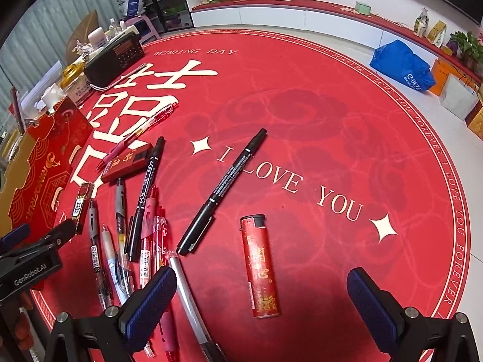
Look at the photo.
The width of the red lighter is 1.9 cm.
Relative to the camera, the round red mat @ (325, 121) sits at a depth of 20.2 cm.
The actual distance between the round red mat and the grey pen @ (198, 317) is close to 22.3 cm.
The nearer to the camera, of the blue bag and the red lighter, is the red lighter.
